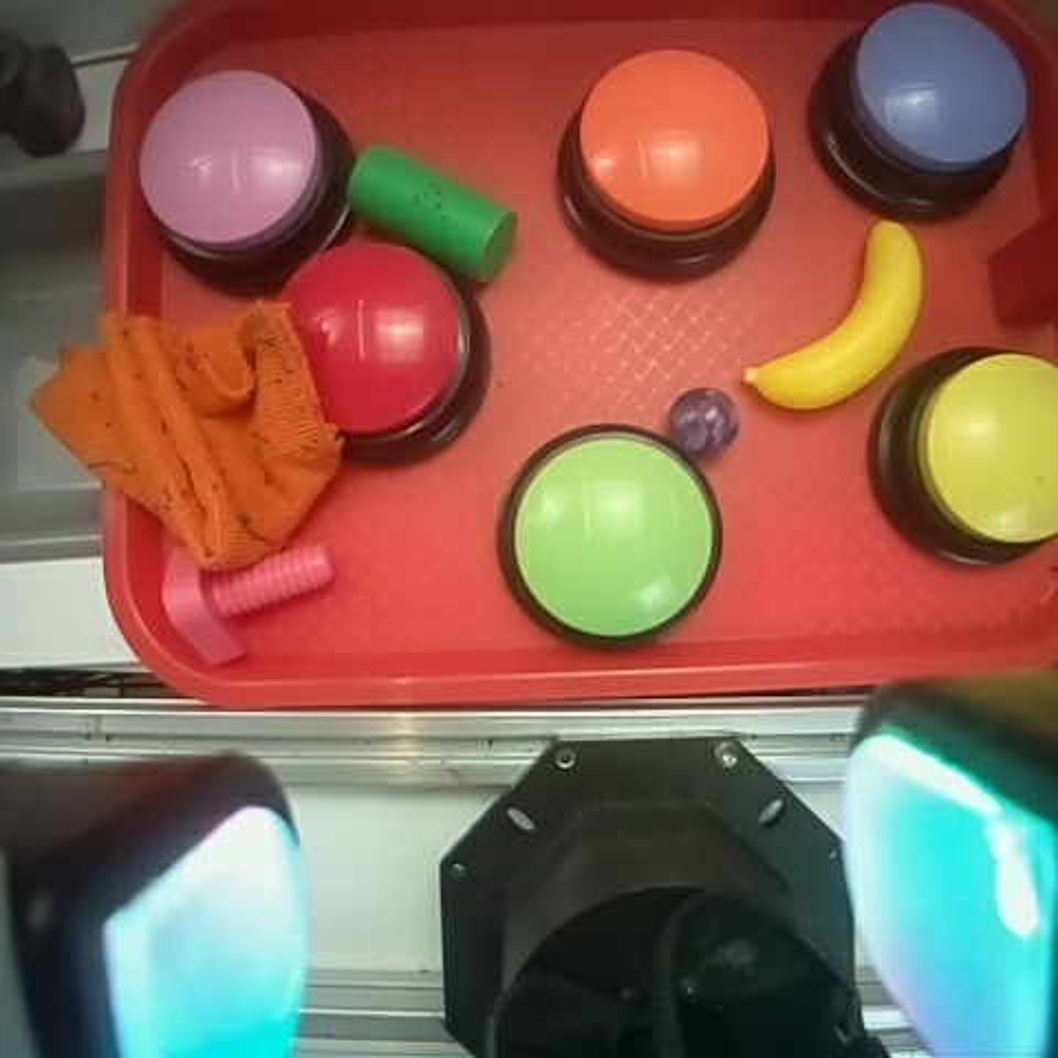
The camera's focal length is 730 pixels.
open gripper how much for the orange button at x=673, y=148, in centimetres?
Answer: 7.1cm.
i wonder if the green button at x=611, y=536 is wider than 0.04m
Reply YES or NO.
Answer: YES.
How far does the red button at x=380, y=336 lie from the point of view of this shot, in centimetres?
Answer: 25.9cm.
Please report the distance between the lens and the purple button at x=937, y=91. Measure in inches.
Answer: 10.6in.
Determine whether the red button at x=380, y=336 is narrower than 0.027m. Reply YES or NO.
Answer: NO.
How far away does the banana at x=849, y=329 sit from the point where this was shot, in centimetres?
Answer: 27.8cm.
